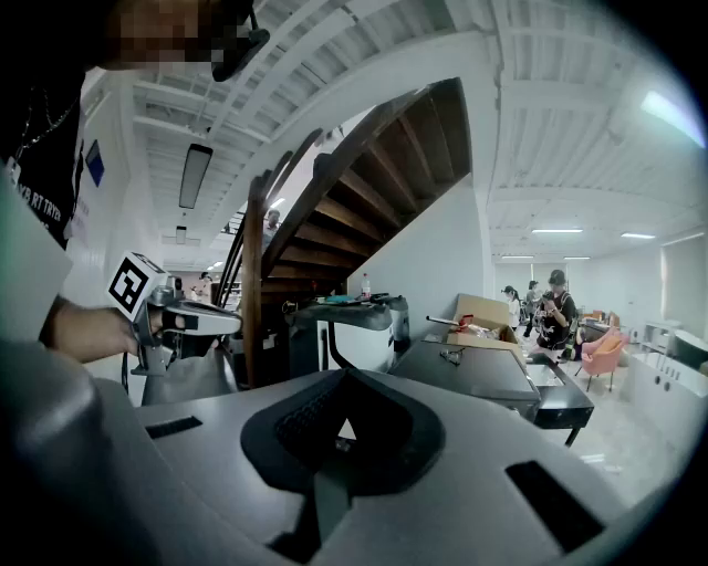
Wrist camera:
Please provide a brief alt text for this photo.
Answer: A wide-angle view from a gripper shows a bright indoor workspace with a staircase, an open cardboard box and several people.
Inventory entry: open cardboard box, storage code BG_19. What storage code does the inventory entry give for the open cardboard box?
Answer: The storage code given for the open cardboard box is BG_19.
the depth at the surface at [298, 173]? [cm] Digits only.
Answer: 125.8
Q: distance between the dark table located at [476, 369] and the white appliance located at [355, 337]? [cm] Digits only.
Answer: 62.3
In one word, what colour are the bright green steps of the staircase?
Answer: Brown
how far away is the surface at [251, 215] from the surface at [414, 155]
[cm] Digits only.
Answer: 157.9
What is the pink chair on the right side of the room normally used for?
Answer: It is normally used for sitting on.
